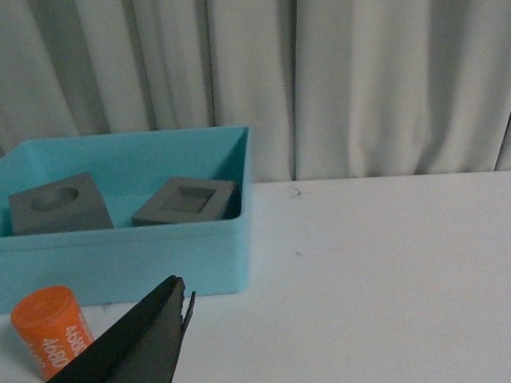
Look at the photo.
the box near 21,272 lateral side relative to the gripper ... left
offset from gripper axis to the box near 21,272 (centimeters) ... left by 28.5 and down by 20.7
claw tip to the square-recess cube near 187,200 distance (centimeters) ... 41.1
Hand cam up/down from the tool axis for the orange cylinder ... down
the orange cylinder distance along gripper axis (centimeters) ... 15.1
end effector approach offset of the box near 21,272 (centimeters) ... 23.2
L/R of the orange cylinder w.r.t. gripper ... left
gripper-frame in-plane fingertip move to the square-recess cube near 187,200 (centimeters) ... left by 14.4 and down by 18.9
